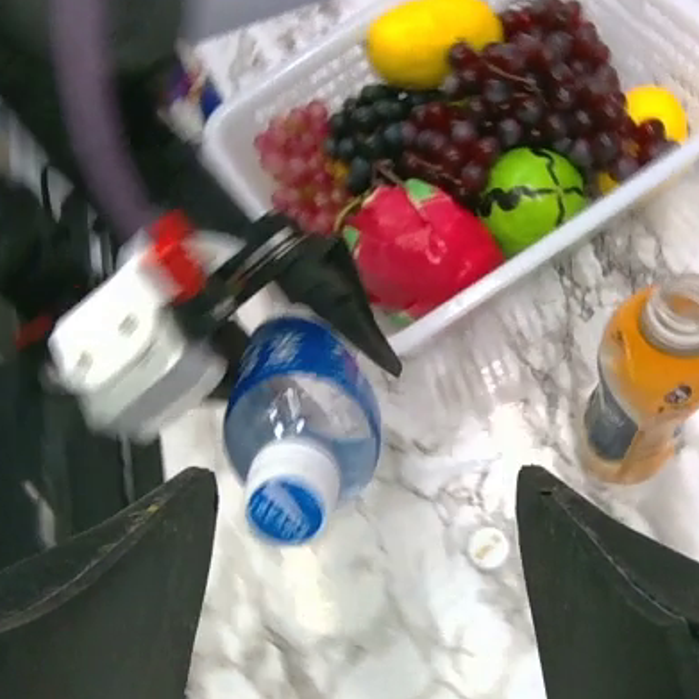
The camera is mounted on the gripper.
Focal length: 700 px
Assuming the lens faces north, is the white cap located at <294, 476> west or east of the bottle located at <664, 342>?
West
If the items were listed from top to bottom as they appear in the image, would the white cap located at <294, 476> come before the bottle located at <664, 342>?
No
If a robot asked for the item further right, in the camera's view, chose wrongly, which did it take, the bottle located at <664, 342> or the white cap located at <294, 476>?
The white cap
